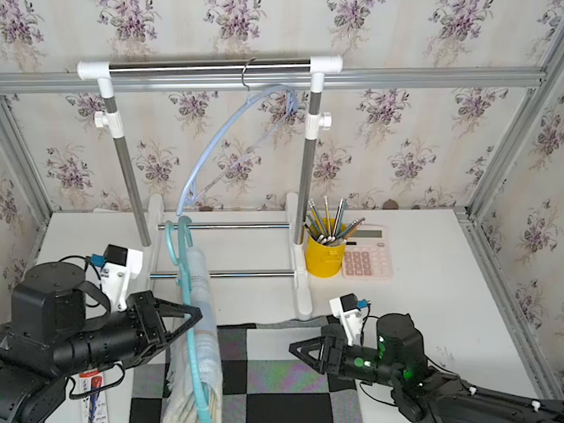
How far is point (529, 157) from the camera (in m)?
1.06
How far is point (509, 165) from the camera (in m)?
1.13
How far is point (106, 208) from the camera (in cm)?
125.3
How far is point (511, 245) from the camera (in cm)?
113.7
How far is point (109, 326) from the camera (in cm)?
50.4
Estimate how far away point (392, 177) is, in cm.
120.8
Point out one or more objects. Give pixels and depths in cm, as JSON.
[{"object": "pencils in cup", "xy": [325, 229], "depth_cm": 106.5}, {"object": "yellow pencil cup", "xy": [321, 260], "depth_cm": 103.7}]
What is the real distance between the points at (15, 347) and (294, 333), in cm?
63.7
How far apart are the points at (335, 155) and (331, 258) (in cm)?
29.6
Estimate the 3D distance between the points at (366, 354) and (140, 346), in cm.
40.4
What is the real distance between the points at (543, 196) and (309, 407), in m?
0.71
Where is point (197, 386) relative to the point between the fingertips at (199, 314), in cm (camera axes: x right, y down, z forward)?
0.1, 8.6, -3.1
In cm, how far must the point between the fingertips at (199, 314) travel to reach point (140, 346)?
10.4
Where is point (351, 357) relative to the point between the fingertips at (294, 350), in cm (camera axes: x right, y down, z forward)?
8.7, -0.4, -7.6
